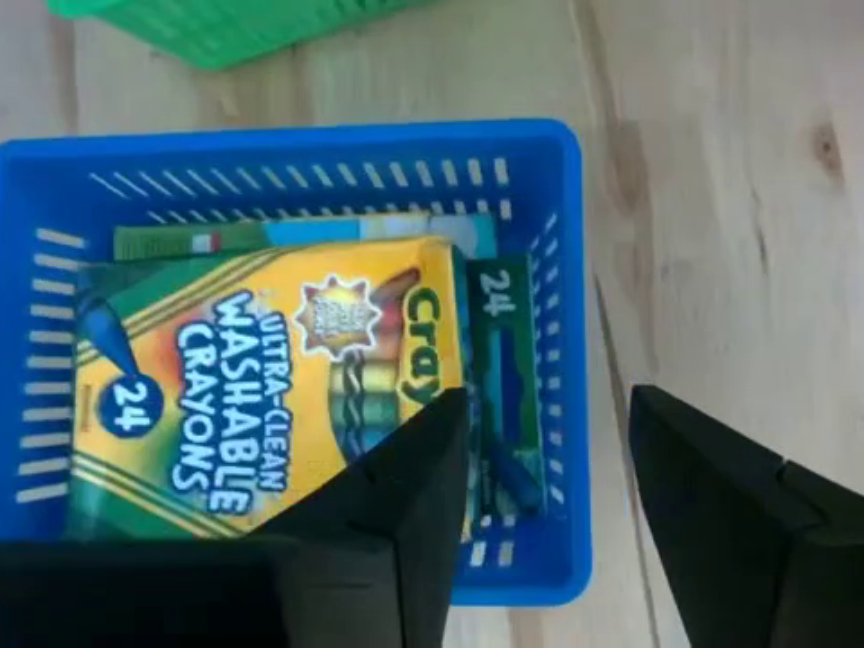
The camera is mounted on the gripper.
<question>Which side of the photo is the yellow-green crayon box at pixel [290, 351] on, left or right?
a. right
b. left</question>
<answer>b. left</answer>
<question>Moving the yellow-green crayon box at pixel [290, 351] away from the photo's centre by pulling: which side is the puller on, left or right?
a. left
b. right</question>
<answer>a. left</answer>
